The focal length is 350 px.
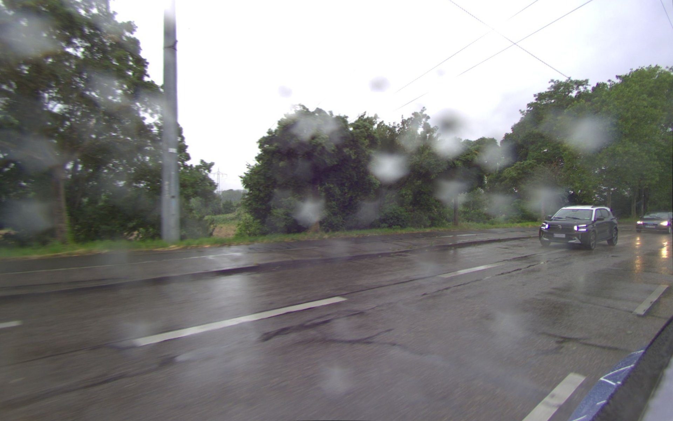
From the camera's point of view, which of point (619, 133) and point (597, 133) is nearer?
point (597, 133)

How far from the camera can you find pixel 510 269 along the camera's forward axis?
8.52 m

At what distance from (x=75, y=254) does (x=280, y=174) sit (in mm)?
7281

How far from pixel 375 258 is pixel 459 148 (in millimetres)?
10649

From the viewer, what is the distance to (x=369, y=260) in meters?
9.57

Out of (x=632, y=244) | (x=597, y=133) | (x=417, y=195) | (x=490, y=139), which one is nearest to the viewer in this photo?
(x=632, y=244)

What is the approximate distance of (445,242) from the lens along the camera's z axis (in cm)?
1369

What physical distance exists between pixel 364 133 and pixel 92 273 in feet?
30.6

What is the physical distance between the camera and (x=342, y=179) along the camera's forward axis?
14645 millimetres

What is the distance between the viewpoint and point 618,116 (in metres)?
29.8

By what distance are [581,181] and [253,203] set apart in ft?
96.1

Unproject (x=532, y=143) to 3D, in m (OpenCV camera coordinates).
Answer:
(25.62, -7.77, 44.41)

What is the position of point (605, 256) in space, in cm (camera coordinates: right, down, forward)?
(849, 149, 1079)

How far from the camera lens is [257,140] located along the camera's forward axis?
13.0 metres

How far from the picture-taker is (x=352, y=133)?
1328cm

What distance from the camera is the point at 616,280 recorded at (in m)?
7.20

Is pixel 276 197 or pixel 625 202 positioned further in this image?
pixel 625 202

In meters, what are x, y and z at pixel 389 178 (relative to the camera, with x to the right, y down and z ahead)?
(3.47, -1.61, 20.89)

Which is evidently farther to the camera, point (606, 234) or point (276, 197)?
point (276, 197)

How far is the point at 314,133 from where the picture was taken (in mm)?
12024

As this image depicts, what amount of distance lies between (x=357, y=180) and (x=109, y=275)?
11107 mm

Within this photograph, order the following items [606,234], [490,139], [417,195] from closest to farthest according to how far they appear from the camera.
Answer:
[606,234]
[490,139]
[417,195]

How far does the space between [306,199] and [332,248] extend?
8664mm
